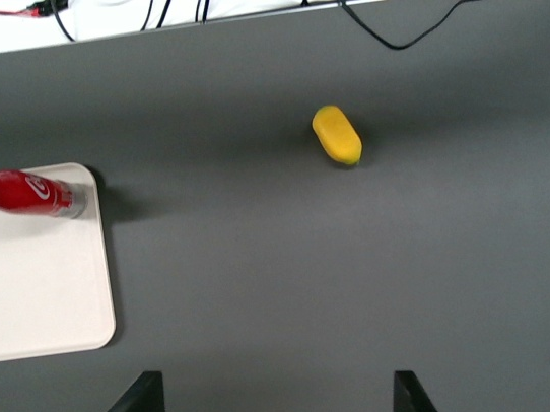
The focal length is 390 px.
- How should I move — left/right, up/down — so the gripper aims at the bottle in centimeters?
- Left by 30.7 cm; up by 7.5 cm.
